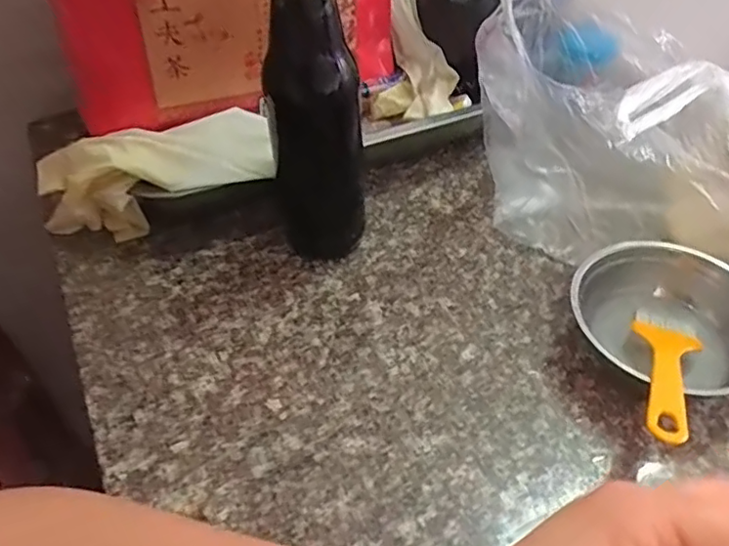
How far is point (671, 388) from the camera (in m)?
0.343
